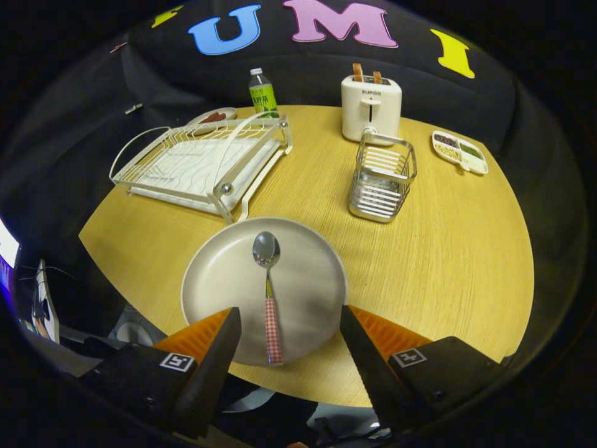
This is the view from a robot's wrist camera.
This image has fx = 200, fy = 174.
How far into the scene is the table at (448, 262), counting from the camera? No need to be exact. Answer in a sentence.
Its depth is about 21 cm.
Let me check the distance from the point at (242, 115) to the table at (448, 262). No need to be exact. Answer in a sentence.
They're about 72 cm apart.
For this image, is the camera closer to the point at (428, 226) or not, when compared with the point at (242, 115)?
Yes
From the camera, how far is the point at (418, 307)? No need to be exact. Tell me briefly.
Roughly 19 cm.
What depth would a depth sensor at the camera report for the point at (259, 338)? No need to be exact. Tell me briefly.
Maybe 18 cm.
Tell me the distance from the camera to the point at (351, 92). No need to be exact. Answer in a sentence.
It's about 30 cm away.
